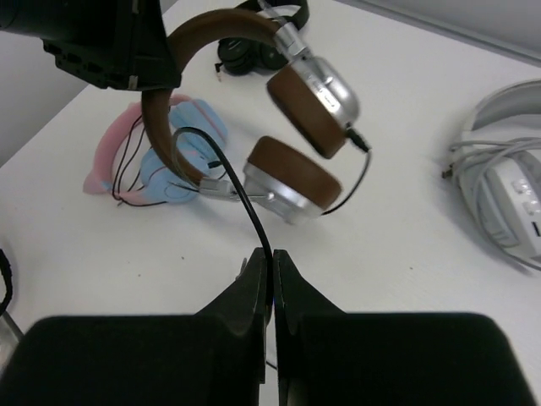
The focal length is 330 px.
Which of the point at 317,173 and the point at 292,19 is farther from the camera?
the point at 292,19

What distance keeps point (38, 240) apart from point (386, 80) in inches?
22.24

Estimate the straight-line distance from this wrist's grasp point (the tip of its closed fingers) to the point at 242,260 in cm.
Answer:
27.4

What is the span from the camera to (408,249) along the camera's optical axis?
0.385m

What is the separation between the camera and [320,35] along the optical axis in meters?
0.548

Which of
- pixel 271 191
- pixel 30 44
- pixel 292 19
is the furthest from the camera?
pixel 30 44

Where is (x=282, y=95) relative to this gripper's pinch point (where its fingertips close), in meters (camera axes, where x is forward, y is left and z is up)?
(0.082, -0.007, 0.099)

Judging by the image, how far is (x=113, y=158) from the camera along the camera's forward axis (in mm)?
515

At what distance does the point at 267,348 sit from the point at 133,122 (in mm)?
524

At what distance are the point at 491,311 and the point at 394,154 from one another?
213 mm

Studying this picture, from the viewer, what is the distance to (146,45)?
24.1cm

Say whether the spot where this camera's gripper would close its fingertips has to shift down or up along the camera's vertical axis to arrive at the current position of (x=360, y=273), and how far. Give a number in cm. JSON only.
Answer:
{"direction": "down", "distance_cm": 5.5}

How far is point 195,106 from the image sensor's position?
1.432ft

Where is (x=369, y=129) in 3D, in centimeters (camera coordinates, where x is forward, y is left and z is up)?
(45.9, -12.9, 10.7)

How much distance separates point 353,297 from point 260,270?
0.947 ft

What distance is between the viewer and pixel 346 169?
441 mm

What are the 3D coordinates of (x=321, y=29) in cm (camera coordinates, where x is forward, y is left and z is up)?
(55.3, -7.5, 29.8)

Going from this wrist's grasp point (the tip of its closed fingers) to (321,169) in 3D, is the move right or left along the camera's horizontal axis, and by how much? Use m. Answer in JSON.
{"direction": "right", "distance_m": 0.034}

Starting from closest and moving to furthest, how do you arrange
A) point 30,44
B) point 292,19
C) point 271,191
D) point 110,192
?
point 271,191 → point 110,192 → point 292,19 → point 30,44

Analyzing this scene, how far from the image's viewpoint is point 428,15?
0.549 meters

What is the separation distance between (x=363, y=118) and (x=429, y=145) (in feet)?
0.314

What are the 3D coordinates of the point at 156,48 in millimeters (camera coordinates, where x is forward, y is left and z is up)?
(253, 92, 121)

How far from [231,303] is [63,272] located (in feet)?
1.542

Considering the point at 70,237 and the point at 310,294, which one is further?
the point at 70,237

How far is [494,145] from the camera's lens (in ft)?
1.123

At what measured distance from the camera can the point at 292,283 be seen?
100 millimetres

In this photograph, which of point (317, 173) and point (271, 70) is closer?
point (317, 173)
